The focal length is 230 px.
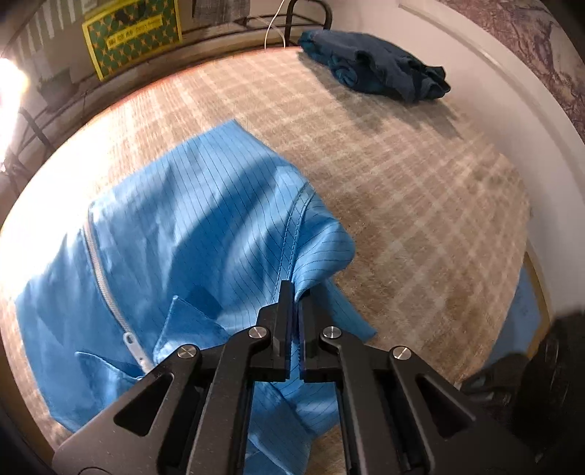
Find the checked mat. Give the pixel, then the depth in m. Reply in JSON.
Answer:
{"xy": [402, 175], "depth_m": 0.259}

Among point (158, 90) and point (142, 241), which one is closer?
point (142, 241)

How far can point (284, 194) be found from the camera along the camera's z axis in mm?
130

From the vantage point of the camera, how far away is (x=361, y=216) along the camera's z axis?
0.738 feet

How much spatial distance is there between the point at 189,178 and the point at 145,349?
0.391 feet

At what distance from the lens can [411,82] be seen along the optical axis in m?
0.30

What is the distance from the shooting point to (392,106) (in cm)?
32.7

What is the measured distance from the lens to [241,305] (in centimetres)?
12.3

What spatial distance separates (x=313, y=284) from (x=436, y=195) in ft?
0.80

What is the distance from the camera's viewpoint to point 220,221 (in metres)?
0.13

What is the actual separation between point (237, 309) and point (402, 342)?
15.9 cm

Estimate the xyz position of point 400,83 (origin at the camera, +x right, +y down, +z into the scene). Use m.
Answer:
(0.188, -0.263, 0.305)

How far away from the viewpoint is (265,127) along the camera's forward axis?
260 mm

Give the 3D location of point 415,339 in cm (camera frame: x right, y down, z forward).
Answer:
(11.9, 10.6, 18.1)

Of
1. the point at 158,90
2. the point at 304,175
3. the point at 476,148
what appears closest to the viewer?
the point at 304,175

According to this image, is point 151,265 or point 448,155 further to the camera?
point 448,155

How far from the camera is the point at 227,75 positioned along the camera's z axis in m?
0.31

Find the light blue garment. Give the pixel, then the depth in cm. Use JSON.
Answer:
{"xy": [190, 234], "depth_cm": 12.5}

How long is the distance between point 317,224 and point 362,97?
31.5cm
